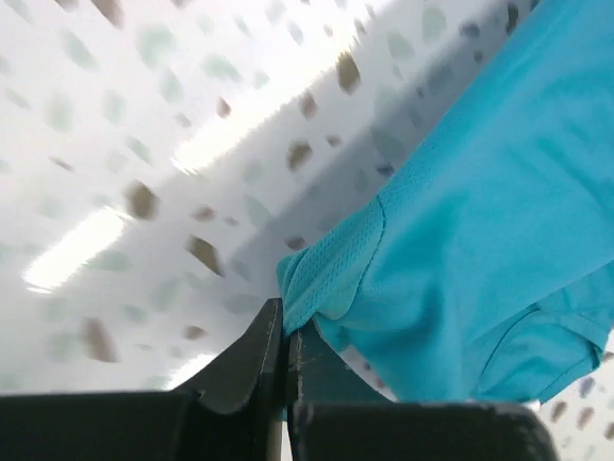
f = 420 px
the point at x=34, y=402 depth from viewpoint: 33 millimeters.
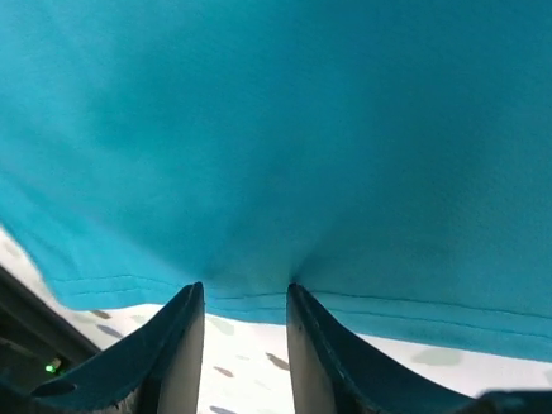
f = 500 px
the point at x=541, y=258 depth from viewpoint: 110 millimeters.
